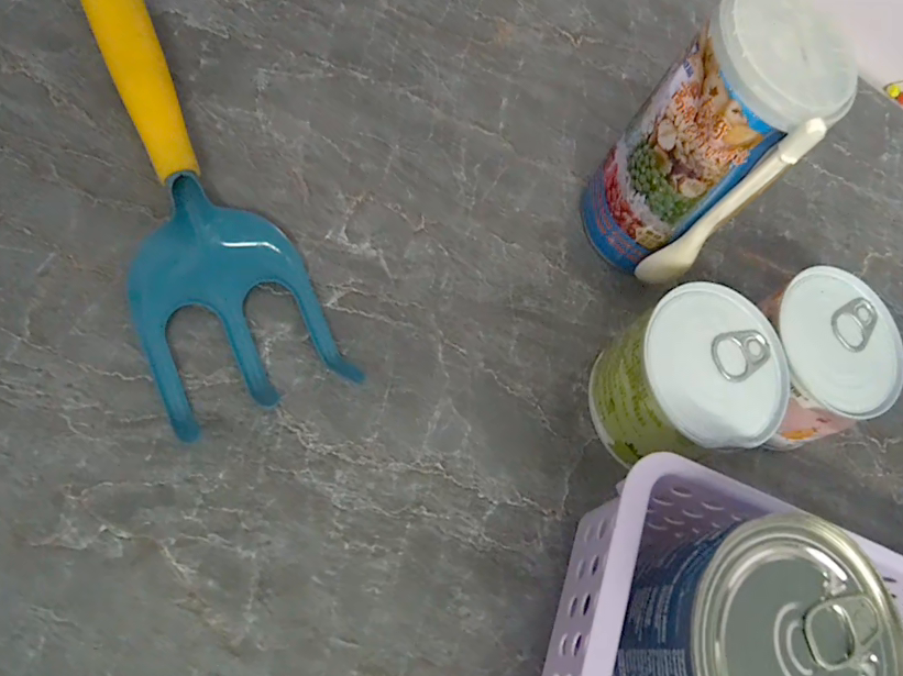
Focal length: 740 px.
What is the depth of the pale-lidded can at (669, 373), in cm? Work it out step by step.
True size ≈ 9.3 cm
Edges: (587, 388), (783, 354)
Size in the image = √((783 - 587)² + (388 - 354)²) = 199 px
Distance = focal length · true size / size in the image = 740 · 9.3 / 199 = 34.6 cm
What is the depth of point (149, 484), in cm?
29.1
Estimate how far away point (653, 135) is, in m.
0.34
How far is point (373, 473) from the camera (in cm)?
32.4
